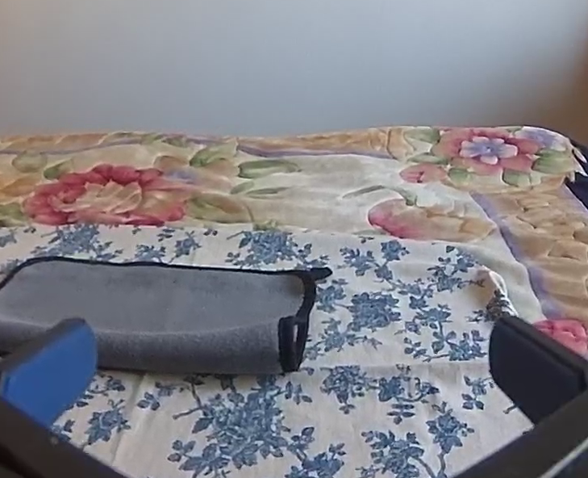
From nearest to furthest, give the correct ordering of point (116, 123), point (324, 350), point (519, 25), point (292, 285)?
point (324, 350) → point (292, 285) → point (519, 25) → point (116, 123)

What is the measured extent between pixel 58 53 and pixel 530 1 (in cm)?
152.3

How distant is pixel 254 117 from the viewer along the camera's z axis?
184.0cm

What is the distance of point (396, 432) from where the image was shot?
0.376 metres

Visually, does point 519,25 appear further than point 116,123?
No

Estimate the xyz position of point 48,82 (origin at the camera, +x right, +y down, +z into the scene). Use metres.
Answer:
(-0.818, -0.506, 1.823)

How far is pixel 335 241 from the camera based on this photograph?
0.667 meters

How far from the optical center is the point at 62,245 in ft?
2.159

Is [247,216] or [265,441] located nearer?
[265,441]

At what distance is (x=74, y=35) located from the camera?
5.766 feet

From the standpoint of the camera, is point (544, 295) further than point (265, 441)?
Yes

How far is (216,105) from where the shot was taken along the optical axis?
1.833m

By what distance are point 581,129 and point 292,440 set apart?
1.773 m

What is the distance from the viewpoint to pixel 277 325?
1.392 ft

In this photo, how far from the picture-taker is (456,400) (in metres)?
0.406

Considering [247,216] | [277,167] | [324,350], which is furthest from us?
[277,167]

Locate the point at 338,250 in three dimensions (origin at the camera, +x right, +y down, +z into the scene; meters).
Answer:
(0.049, 0.013, 0.656)

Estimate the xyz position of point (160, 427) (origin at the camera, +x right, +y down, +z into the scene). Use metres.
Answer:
(-0.088, 0.126, 0.377)

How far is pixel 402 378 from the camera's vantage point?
16.85 inches

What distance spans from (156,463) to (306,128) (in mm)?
1583

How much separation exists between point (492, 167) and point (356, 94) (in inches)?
35.48

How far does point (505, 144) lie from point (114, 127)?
130.5 cm

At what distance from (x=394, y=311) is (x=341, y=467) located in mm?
208
